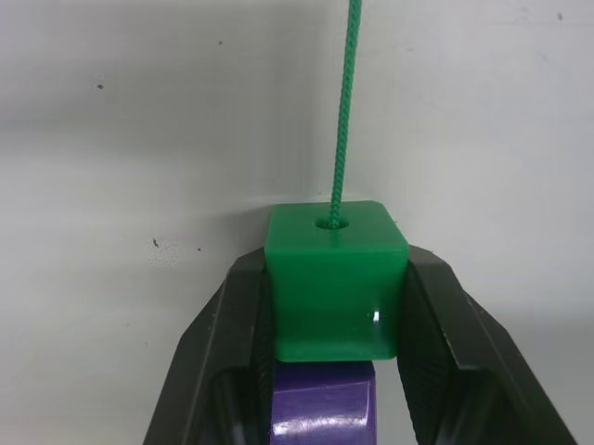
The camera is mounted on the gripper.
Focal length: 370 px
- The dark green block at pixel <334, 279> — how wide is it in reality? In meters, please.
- 0.027 meters
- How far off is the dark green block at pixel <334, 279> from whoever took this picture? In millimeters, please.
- 75 millimeters
